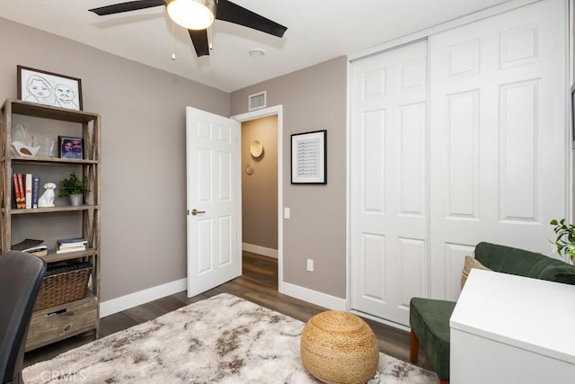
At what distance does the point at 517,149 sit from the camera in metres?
1.97

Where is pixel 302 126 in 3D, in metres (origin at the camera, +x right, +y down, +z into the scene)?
(0.16, -0.72, 3.11)

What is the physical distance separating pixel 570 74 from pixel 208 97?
339 cm

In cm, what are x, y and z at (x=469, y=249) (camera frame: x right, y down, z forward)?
(139, 44, 216)

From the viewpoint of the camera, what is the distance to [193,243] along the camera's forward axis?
317 cm

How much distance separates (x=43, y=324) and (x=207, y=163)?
6.64ft

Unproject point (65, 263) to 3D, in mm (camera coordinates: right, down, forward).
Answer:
(-1797, 581, 2287)

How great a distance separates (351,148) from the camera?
2.80 metres

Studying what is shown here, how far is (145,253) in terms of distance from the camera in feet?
9.94

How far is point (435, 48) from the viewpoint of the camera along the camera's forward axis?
90.0 inches

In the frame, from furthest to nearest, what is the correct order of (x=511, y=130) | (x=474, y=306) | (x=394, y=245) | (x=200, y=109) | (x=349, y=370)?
(x=200, y=109)
(x=394, y=245)
(x=511, y=130)
(x=349, y=370)
(x=474, y=306)

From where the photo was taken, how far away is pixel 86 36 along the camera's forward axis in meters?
2.46

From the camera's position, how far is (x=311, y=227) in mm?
3072

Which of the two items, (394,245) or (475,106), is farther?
(394,245)

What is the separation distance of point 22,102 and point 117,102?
872mm

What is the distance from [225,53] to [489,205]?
2.63 meters

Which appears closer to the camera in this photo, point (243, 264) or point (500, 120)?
point (500, 120)

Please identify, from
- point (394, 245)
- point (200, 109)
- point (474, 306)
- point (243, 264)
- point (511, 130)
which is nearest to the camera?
point (474, 306)

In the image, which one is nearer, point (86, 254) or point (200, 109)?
point (86, 254)

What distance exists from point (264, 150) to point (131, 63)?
2492 mm

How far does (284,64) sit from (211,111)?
1.20m

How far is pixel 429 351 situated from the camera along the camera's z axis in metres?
1.55

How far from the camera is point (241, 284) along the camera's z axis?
3.58 m
